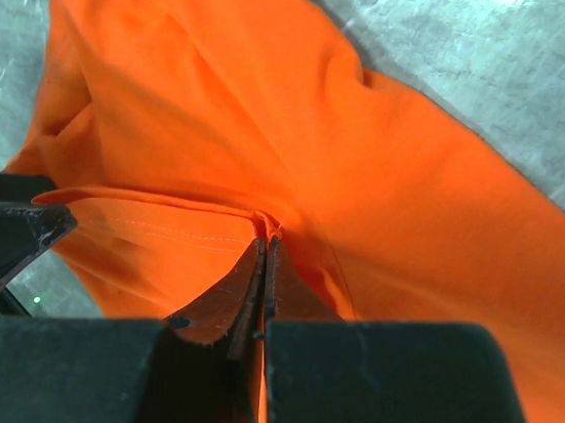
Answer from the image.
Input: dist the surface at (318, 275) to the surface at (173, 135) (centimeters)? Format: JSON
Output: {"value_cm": 8.7}
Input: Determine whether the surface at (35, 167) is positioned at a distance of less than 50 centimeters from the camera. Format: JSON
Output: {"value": true}
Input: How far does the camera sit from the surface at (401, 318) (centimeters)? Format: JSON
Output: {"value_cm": 15.6}
